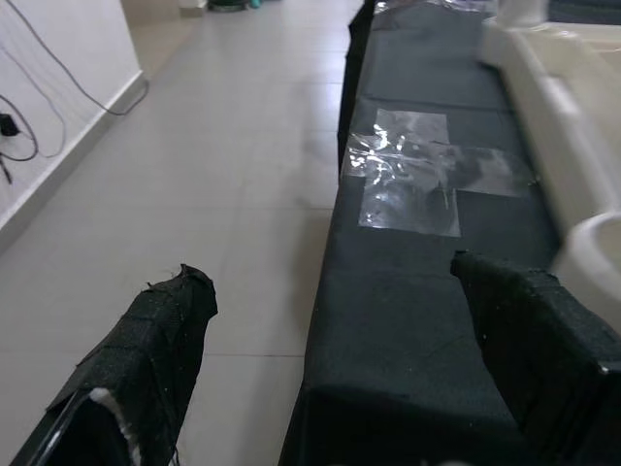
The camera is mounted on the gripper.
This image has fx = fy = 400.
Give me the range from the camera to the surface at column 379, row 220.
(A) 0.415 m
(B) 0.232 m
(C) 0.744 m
B
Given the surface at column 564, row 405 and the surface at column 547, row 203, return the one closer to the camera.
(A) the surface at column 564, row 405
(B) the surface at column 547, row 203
A
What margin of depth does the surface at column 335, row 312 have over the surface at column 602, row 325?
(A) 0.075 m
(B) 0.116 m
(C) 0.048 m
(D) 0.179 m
B
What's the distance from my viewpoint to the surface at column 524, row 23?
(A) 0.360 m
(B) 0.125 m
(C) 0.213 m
A
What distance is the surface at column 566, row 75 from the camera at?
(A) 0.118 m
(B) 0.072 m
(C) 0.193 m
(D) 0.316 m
D
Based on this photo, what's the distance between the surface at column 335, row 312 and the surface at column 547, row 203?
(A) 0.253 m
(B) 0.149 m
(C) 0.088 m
B
